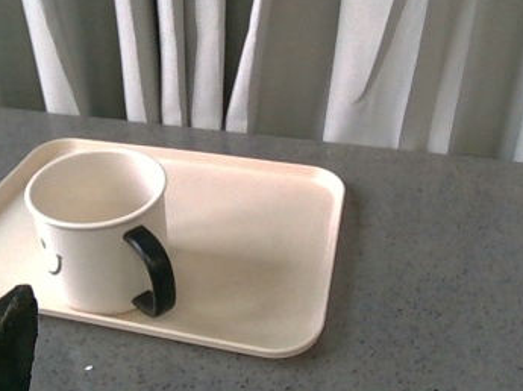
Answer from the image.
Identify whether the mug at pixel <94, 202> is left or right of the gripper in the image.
Left
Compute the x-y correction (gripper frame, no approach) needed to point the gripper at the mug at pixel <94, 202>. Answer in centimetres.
12.0 cm to the left / 18.5 cm down
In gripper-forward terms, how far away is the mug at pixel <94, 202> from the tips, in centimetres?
31.6 cm
